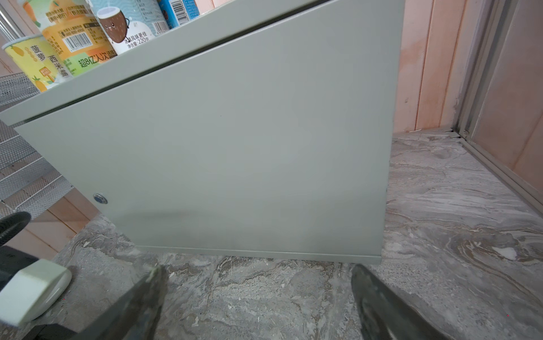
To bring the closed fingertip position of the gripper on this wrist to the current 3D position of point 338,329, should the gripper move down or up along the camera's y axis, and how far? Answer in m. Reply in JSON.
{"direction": "down", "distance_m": 0.153}

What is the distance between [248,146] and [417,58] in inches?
19.69

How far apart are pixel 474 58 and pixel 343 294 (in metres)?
0.55

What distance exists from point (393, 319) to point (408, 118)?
607 mm

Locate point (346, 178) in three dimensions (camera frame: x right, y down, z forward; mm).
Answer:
(101, 14, 217)

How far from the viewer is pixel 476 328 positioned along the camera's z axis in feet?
0.71

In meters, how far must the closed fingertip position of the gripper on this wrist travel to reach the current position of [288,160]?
0.14

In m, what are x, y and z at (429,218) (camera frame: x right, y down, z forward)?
(0.294, 0.084, 0.325)

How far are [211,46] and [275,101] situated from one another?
0.07m

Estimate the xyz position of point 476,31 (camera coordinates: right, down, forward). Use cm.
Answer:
(46.0, -26.5, 39.9)

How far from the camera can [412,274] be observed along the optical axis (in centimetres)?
27.3

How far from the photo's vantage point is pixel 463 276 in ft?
0.84

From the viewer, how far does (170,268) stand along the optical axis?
410 millimetres

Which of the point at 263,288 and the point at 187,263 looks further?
the point at 187,263

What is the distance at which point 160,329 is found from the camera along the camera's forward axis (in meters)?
0.32

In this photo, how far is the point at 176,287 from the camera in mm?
372

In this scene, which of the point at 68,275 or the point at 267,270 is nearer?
the point at 267,270

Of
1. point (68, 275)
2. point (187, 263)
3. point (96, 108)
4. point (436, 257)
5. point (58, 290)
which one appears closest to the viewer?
point (96, 108)

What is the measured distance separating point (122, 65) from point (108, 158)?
0.16m

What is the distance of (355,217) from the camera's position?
0.25 meters

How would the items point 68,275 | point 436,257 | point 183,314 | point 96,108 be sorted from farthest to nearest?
point 68,275 > point 183,314 > point 436,257 > point 96,108

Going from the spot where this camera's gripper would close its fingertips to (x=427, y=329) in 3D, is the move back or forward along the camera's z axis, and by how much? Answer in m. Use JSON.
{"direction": "back", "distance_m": 0.037}

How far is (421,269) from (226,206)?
29.9 centimetres

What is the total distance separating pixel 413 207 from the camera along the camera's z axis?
1.139 ft

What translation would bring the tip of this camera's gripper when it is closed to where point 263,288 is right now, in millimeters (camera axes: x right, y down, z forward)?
(11, 144, 226)

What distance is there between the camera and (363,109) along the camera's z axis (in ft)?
0.56

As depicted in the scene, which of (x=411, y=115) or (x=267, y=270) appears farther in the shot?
(x=411, y=115)
